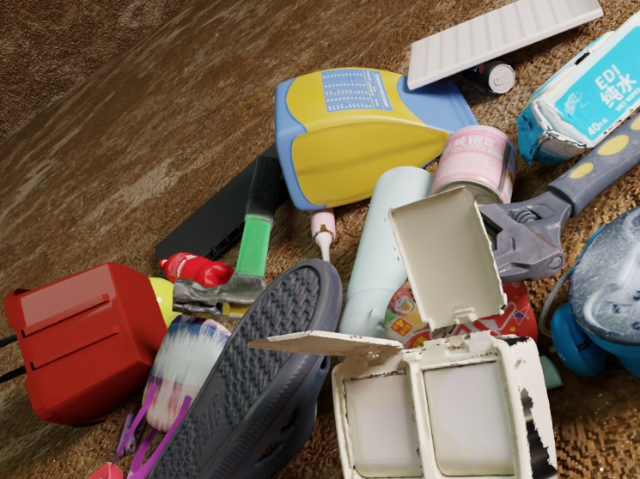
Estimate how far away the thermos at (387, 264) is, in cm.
64.7
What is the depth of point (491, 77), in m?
0.83
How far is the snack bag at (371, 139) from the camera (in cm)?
85.1
